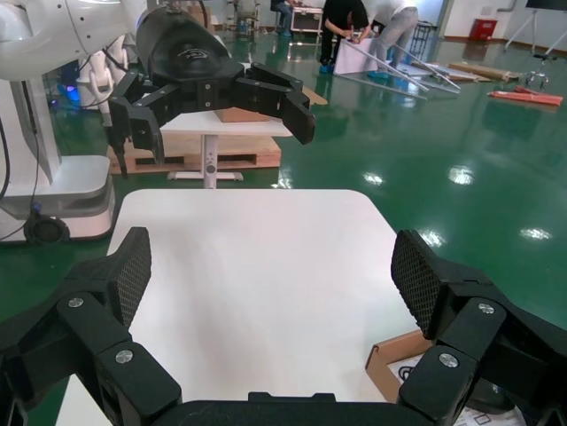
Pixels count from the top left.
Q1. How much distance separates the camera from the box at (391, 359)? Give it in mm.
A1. It's about 524 millimeters away.

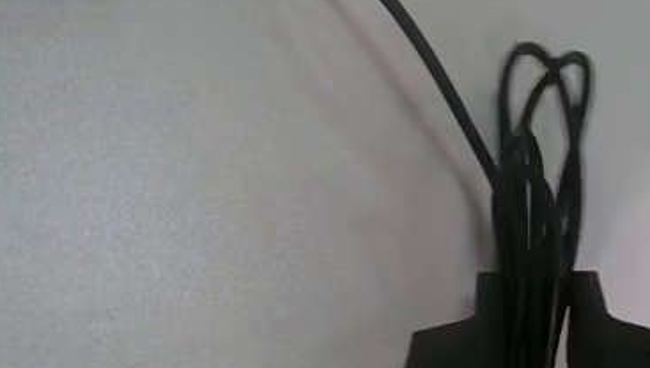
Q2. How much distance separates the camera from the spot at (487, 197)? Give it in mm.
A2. It's about 198 millimeters away.

